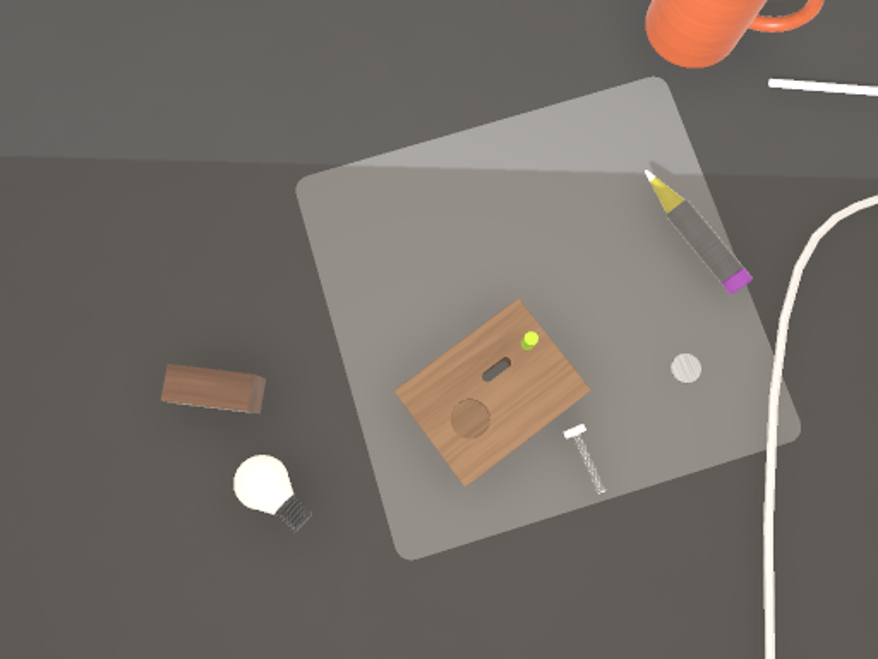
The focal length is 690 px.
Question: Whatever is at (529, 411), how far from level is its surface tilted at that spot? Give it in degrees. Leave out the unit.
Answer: 0

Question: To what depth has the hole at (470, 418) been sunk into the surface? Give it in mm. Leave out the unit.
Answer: 6

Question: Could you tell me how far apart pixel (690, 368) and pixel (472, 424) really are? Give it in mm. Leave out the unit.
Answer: 152

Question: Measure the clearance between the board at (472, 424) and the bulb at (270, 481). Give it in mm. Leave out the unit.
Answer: 84

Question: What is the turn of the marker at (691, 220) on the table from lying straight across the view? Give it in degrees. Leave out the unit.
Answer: 54

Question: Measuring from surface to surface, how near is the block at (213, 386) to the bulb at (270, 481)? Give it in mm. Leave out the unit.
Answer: 27

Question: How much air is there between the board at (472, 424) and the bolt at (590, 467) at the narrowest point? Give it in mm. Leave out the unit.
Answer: 11

